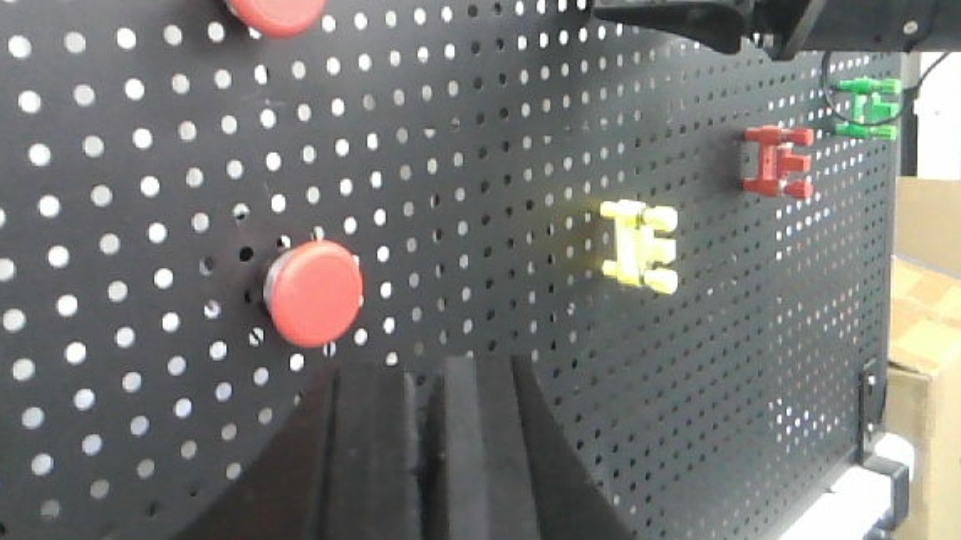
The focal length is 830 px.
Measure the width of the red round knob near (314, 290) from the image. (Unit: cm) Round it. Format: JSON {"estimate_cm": 4}
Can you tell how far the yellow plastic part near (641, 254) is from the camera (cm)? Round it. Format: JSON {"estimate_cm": 42}
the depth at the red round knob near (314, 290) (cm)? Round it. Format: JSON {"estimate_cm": 30}
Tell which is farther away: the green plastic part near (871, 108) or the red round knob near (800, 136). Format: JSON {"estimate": "green plastic part"}
